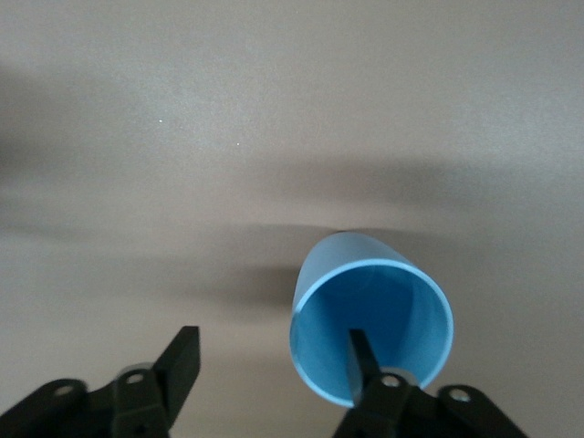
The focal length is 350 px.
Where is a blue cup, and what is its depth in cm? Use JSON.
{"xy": [356, 283], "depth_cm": 25.8}
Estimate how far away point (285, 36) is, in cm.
23.1
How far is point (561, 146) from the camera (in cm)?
24.5
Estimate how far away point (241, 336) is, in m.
0.27
